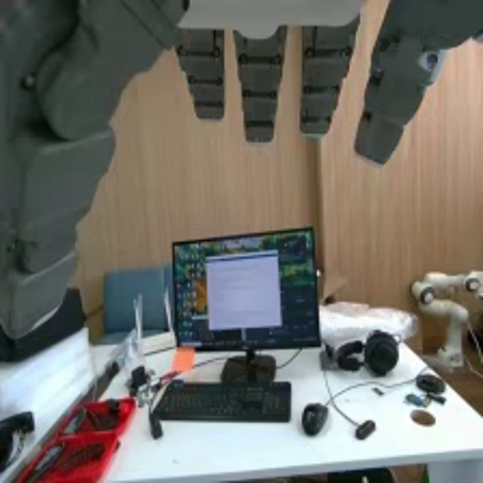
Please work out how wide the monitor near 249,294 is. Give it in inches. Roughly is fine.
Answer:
Around 21 inches
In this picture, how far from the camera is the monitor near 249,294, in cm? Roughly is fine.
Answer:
Around 109 centimetres
